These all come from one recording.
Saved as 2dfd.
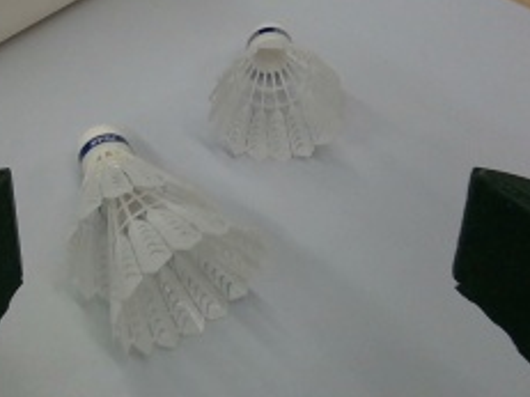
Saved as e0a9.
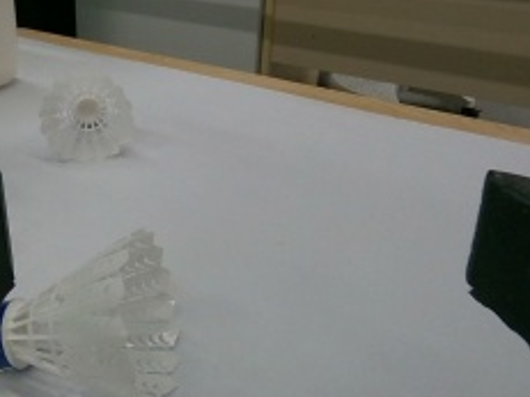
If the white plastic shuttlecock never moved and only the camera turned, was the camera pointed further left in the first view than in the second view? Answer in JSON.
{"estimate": "yes"}
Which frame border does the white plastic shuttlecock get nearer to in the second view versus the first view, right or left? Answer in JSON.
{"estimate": "left"}
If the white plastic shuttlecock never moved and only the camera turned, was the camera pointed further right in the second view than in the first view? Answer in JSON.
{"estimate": "yes"}
